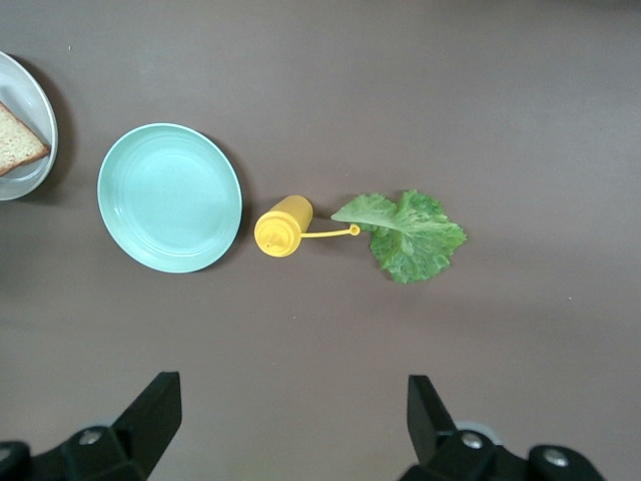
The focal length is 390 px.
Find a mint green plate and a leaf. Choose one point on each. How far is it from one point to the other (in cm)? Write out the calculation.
Mint green plate: at (170, 200), depth: about 53.2 cm
Leaf: at (415, 241), depth: about 50.2 cm
Gap across the image: about 33.3 cm
Depth gap = 53.2 - 50.2 = 3.0 cm
Distance = sqrt(gap across the image^2 + depth gap^2) = sqrt(33.3^2 + 3.0^2) = 33.4 cm
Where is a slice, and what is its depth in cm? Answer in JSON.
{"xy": [21, 145], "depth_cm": 51.1}
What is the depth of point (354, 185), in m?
0.51
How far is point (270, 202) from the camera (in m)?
0.53
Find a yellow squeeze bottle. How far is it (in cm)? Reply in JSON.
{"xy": [281, 227], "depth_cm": 37.7}
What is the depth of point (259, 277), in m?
0.55
